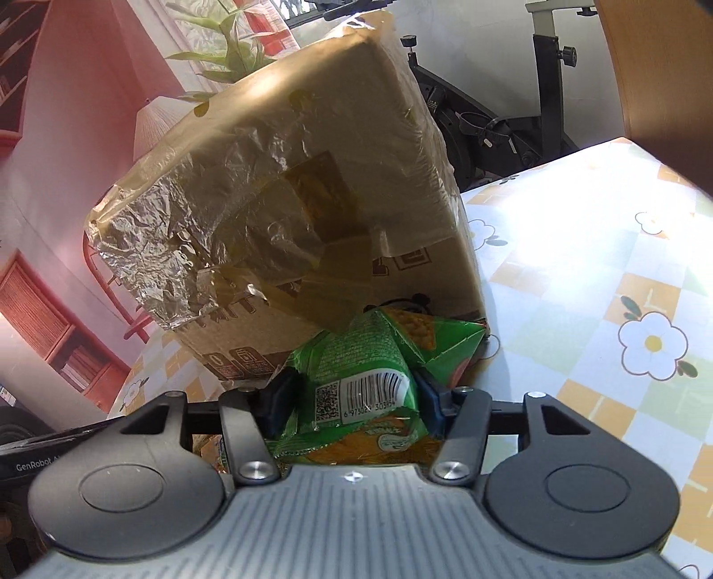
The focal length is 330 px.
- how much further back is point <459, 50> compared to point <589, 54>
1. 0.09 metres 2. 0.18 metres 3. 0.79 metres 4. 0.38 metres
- 4.
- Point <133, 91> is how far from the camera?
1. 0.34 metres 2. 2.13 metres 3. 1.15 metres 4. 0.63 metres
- 4.
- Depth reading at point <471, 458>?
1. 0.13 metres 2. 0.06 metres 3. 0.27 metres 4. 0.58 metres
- 2.
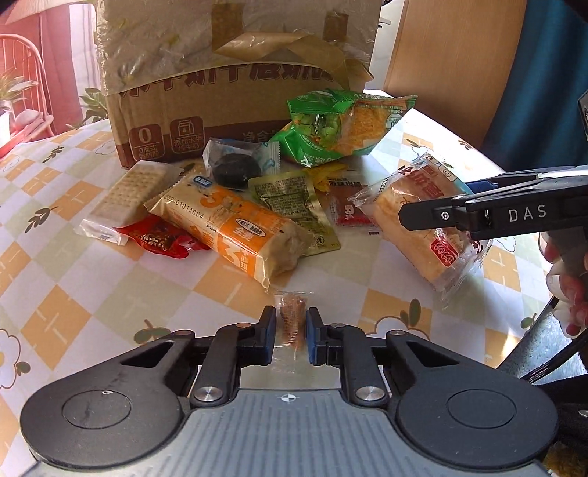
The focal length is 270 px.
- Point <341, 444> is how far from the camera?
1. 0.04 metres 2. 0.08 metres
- 1.
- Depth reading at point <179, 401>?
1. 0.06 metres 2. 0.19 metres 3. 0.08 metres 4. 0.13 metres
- 1.
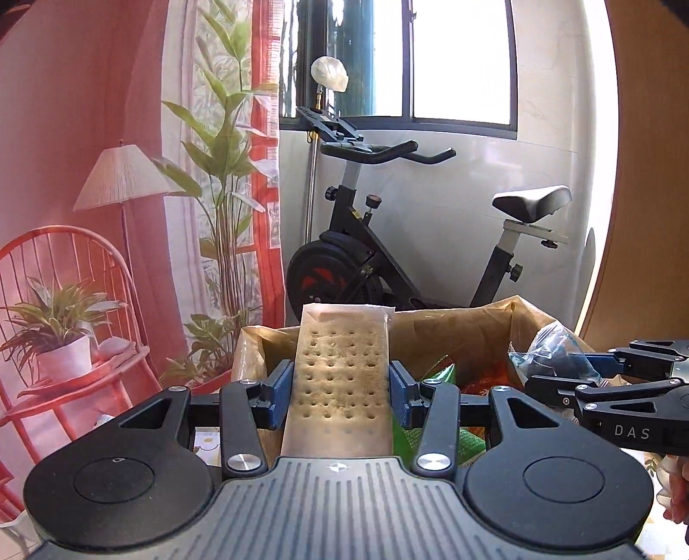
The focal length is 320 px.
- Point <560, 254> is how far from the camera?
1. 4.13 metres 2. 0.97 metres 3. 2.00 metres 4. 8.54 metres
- 2.
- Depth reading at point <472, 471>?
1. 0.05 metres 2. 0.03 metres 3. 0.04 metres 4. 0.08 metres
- 1.
